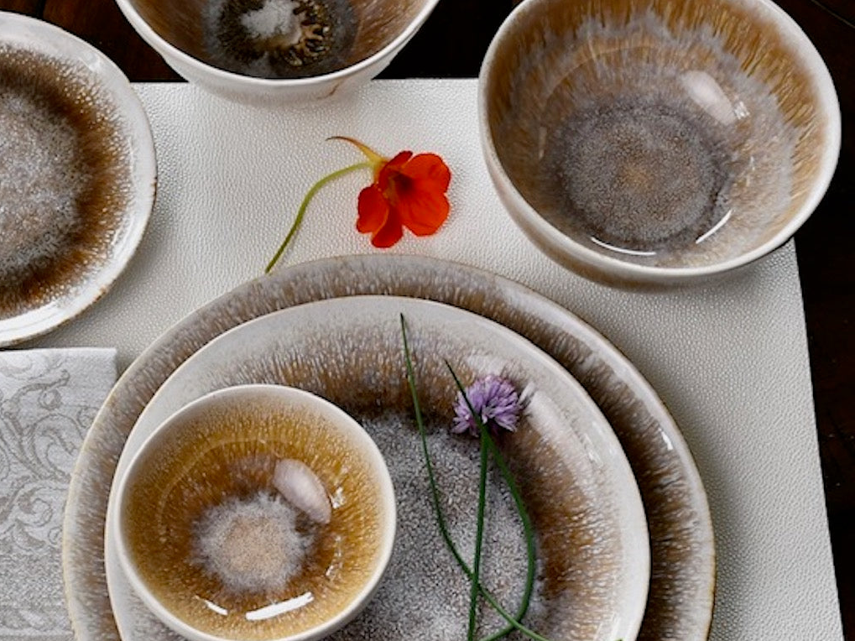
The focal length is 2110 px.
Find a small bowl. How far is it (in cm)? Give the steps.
Position in the image: (657, 121)
Edge pixels: (482, 88), (835, 157)
Size in pixels = sqrt((835 - 482)^2 + (157 - 88)^2) = 360 px
Actual size: about 16.1 cm
Distance = focal length * actual size / size in pixels = 2110 * 16.1 / 360 = 94.4 cm
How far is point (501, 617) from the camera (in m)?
0.884
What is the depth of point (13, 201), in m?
0.956
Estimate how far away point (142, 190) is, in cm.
95.1
